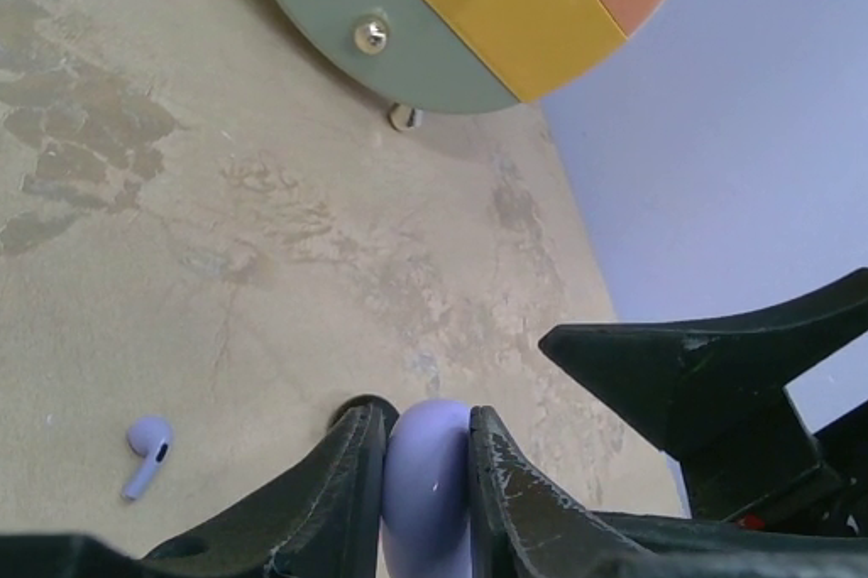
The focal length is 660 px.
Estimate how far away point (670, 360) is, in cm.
23.7
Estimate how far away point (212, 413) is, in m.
0.298
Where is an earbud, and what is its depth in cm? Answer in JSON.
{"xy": [151, 433], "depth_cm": 26.3}
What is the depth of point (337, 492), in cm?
9.4
